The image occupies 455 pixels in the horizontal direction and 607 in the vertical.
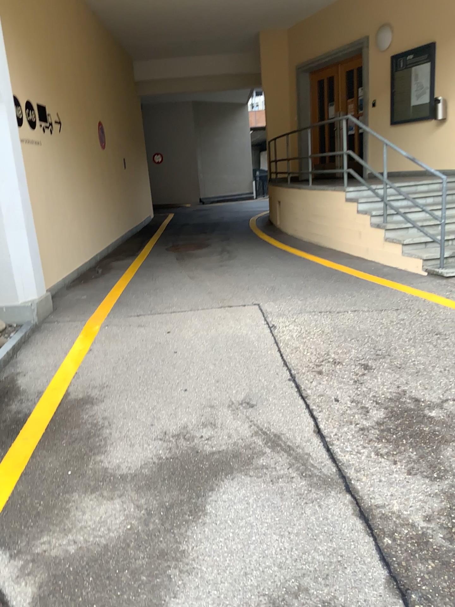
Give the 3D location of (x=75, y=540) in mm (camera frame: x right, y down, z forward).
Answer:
(-654, 1058, 2184)

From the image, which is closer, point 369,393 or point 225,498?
point 225,498

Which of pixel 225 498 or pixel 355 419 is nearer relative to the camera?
pixel 225 498

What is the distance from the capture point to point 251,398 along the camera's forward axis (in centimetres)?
327

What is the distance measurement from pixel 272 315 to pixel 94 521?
2745 mm

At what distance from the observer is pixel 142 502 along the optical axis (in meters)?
2.38

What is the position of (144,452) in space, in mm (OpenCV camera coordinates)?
(-451, 859, 2771)

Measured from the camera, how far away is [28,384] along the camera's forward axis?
370cm

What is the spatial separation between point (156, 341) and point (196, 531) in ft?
7.53

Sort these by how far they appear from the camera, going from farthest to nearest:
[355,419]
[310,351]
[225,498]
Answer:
[310,351] > [355,419] > [225,498]

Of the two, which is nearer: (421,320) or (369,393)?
(369,393)

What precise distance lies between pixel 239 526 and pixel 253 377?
1451mm

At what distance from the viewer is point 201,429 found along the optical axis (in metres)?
2.96

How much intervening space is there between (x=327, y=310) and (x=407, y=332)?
2.70ft

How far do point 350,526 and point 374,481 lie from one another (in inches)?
12.6

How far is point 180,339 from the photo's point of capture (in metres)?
4.32

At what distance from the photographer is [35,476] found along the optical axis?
265 cm

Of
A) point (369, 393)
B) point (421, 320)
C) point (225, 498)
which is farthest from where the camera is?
point (421, 320)

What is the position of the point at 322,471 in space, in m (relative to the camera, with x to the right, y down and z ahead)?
(0.47, 0.86, 2.46)

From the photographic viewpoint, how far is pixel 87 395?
137 inches

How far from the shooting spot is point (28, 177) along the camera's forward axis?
4855mm

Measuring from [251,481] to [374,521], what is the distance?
61 centimetres

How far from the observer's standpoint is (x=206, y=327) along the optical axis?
4.53m
